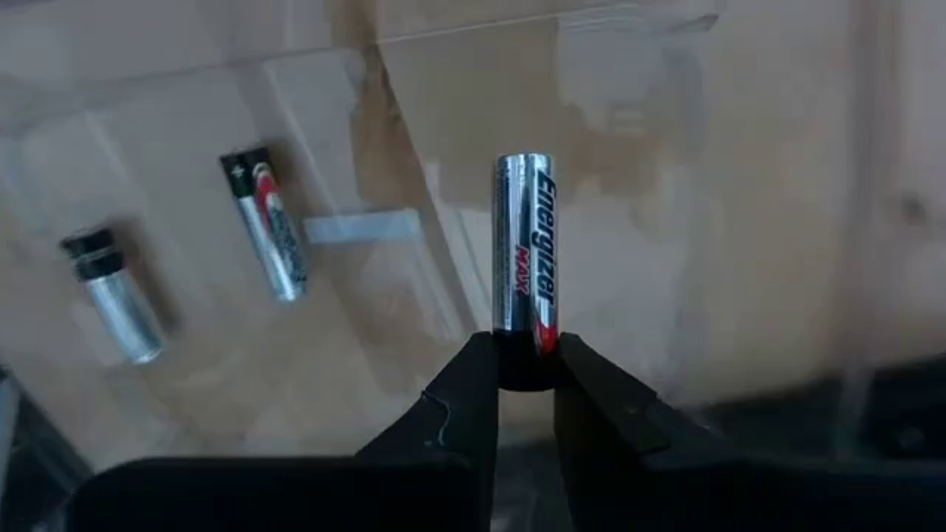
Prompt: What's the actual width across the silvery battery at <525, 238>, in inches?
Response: My estimate is 0.5 inches.

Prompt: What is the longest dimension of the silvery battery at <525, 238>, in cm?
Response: Probably 3.6 centimeters.

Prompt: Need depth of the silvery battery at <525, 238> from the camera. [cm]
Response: I'd say 9.7 centimeters.

